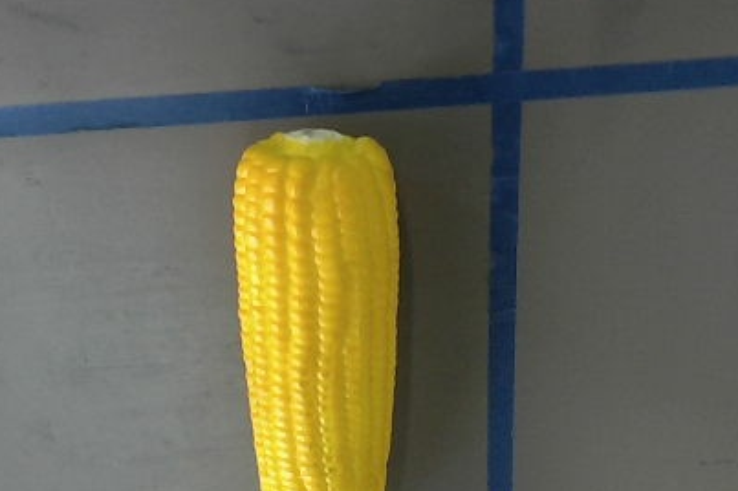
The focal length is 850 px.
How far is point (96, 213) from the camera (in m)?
0.285
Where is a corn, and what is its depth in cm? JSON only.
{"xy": [317, 248], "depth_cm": 24.6}
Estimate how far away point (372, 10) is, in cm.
26.7
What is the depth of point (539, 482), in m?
0.332
